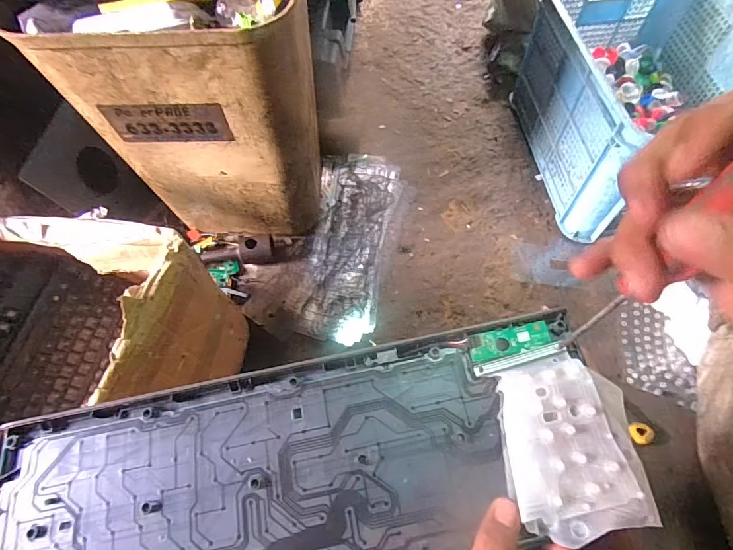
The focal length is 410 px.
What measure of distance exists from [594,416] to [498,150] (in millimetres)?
831

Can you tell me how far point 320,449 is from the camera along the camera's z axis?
0.298m

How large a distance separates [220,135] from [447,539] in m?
0.575

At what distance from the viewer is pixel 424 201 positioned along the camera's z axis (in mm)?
961

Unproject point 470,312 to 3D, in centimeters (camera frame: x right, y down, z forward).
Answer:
(21.5, 7.6, 83.9)

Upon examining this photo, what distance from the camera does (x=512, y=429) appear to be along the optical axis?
28.6cm

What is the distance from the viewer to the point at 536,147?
0.975 meters

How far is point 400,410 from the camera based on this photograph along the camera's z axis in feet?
1.005

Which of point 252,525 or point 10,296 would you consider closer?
point 252,525

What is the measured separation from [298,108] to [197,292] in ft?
0.996

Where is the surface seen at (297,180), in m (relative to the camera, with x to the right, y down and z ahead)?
(-0.125, -0.173, 0.742)

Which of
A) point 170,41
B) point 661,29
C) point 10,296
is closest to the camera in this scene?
point 170,41

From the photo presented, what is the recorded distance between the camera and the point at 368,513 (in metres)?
0.280

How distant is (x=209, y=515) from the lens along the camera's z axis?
0.283 m

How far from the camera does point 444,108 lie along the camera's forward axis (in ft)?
3.504

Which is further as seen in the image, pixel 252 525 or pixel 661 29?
pixel 661 29

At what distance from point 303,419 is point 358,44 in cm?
115.4

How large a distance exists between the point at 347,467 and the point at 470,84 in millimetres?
1086

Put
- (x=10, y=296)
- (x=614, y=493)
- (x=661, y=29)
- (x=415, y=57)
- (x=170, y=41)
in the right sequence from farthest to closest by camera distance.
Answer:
(x=415, y=57) > (x=661, y=29) > (x=10, y=296) > (x=170, y=41) > (x=614, y=493)

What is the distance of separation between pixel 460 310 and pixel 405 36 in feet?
2.782

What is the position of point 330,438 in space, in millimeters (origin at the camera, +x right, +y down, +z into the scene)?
(-26, 120, 301)

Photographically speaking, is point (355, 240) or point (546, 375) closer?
point (546, 375)

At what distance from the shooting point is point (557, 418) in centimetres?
29.2
